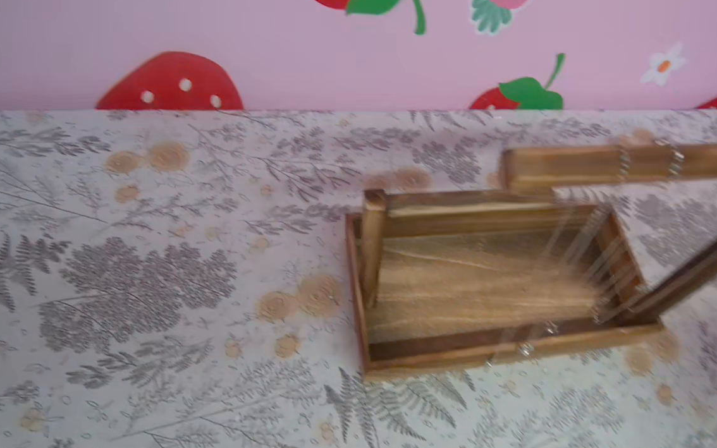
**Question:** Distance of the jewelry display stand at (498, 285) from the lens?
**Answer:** 41.3 cm

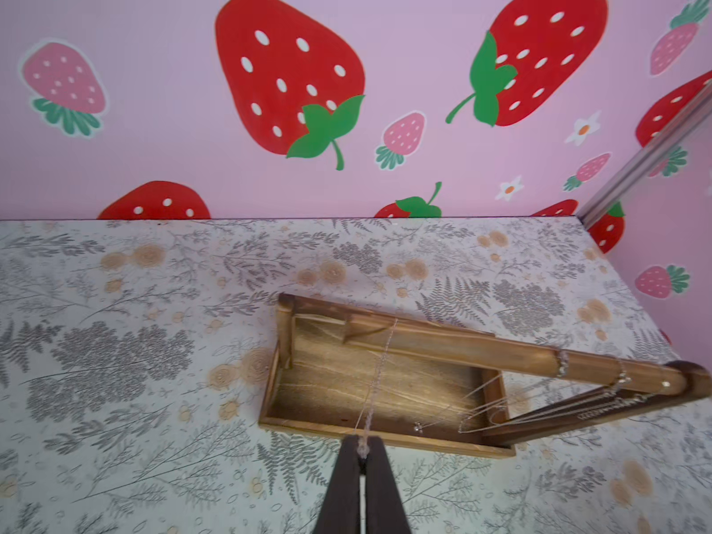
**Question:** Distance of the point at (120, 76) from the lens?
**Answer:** 33.8 cm

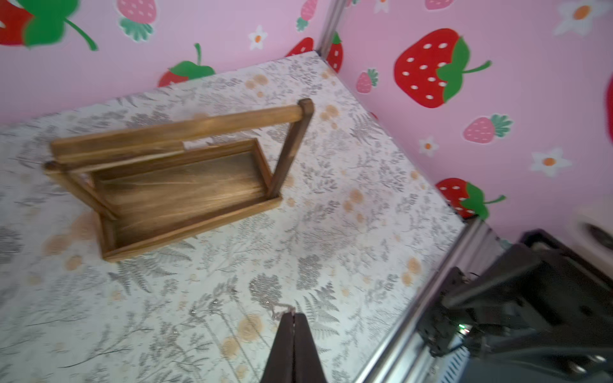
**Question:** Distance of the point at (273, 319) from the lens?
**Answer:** 37.9 cm

